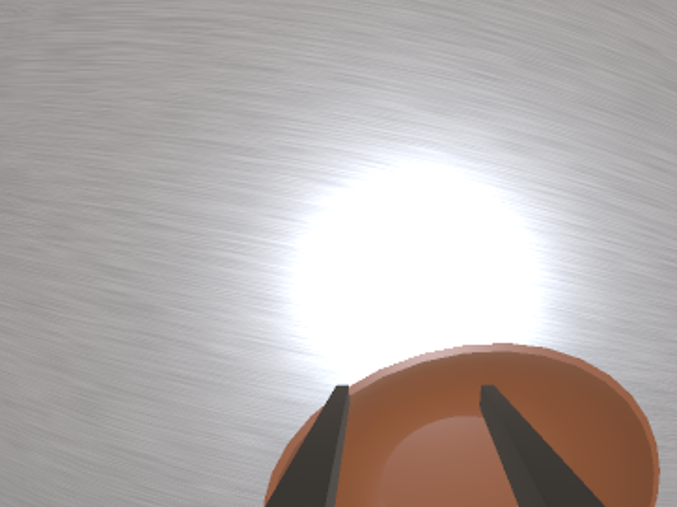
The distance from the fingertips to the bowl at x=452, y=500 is 0.11 meters.
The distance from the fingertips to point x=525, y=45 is 0.15 meters.
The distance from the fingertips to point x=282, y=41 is 0.15 meters.
